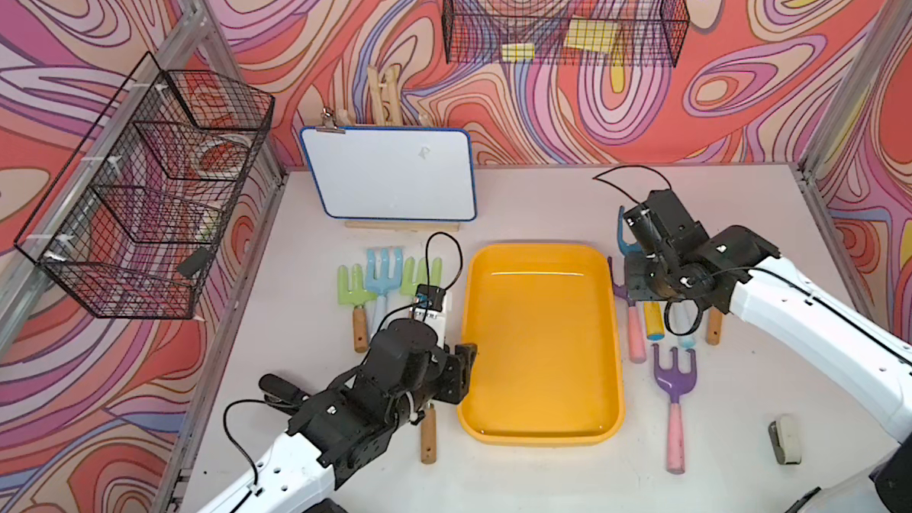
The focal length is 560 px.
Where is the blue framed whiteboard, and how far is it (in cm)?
(420, 175), 99.4 cm
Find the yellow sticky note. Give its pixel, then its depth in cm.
(585, 34), 91.0 cm
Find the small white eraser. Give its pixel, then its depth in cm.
(786, 443), 82.7 cm
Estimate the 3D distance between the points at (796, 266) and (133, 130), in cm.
84.3
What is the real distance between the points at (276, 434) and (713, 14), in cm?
93.8
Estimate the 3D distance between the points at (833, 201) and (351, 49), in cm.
103.7
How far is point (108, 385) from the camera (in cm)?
77.2
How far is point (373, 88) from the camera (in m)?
0.920
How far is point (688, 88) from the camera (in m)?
1.120
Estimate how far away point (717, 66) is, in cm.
108.4
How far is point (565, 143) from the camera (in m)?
1.222
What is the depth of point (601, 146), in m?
1.233
